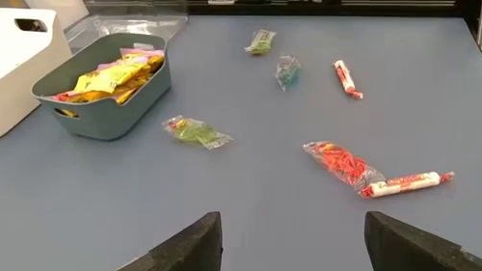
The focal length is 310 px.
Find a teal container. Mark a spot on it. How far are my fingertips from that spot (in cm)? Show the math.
Where the fingertips would meet: pixel (292, 231), depth ≈ 11.0 cm
Teal container: pixel (105, 120), depth ≈ 33.4 cm
Ahead = object depth - fingertip depth = 33.4 - 11.0 = 22.4 cm
Right of the fingertips ≈ -18.0 cm
Down from the fingertips ≈ -8.0 cm
Straight-line distance = sqrt(ahead^2 + right^2 + down^2) = sqrt(22.4^2 + (-18.0)^2 + (-8.0)^2) = 29.8 cm
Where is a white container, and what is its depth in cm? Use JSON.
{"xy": [5, 56], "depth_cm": 47.4}
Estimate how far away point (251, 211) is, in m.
0.278
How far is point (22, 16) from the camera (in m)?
0.448
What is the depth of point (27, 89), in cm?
39.5
